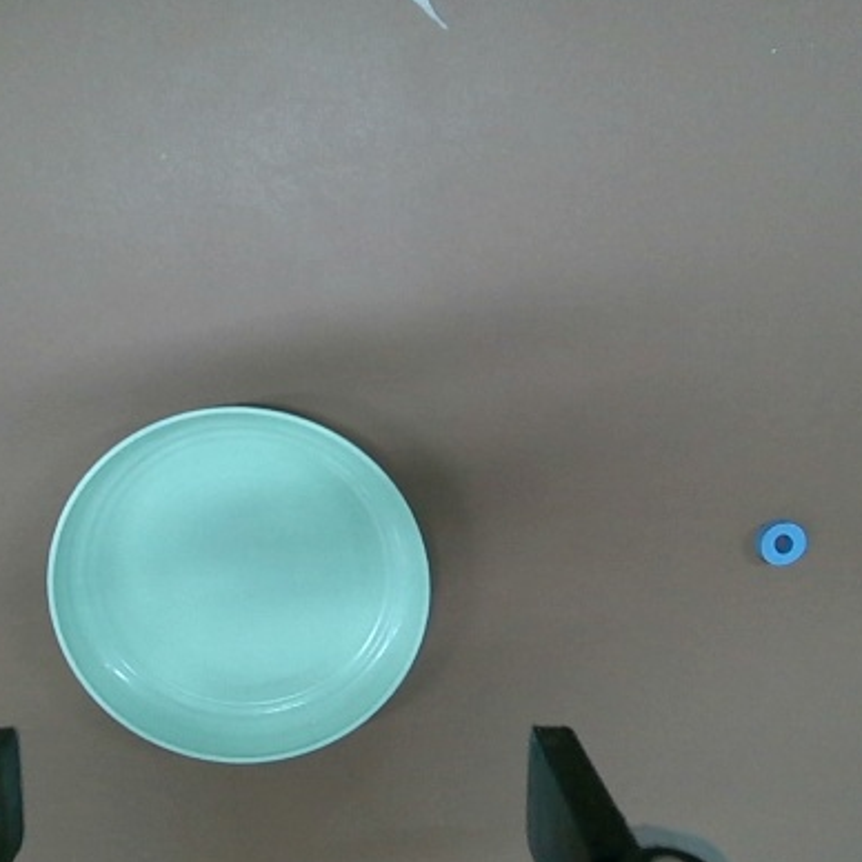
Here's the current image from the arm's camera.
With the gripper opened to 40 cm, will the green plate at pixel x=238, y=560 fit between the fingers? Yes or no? Yes.
